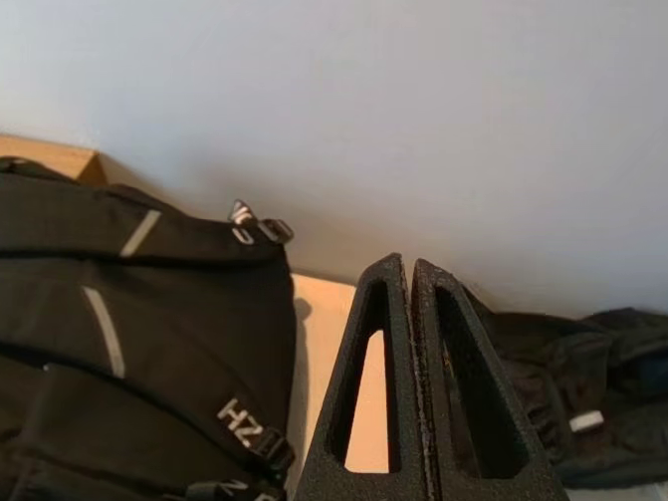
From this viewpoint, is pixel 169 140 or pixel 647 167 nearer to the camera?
pixel 647 167

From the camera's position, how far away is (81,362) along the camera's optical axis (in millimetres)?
490

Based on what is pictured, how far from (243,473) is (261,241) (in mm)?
253

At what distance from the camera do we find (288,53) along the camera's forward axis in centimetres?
62.4

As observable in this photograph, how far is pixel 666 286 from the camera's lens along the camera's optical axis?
0.701 meters

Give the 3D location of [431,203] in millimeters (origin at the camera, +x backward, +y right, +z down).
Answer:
(-709, 107, -50)

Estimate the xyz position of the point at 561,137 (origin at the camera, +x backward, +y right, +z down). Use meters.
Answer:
(-0.607, 0.213, -0.105)

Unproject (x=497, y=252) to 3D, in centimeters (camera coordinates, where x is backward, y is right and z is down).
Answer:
(-73.3, 18.6, 0.3)

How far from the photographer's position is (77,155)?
0.782 metres

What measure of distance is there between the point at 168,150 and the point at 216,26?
0.608ft

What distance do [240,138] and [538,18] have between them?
0.330 meters

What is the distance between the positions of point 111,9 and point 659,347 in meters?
0.632

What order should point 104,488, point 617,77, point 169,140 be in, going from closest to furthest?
point 104,488 < point 617,77 < point 169,140

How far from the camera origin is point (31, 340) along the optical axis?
0.486 metres

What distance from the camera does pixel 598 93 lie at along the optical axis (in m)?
0.566

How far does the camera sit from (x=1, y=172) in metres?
0.622

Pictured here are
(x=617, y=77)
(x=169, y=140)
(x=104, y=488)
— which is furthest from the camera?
(x=169, y=140)

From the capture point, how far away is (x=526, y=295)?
0.771 meters

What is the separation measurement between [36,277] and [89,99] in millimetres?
287

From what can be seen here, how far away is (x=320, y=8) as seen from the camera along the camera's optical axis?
58.3cm

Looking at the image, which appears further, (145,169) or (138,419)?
(145,169)

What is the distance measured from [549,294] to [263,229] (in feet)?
1.128

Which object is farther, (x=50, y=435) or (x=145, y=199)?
(x=145, y=199)
